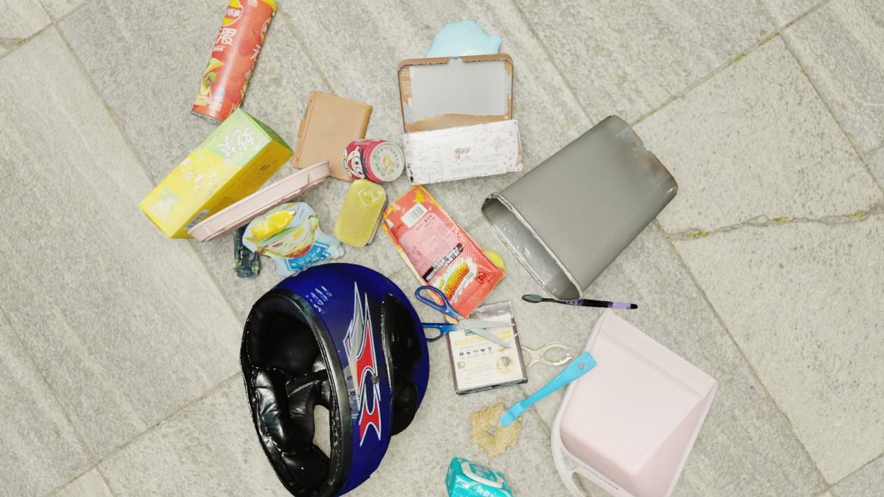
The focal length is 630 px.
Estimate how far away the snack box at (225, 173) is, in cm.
97.5
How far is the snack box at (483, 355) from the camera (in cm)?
99.8
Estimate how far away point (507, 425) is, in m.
0.951
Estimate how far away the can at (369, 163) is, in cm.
99.2
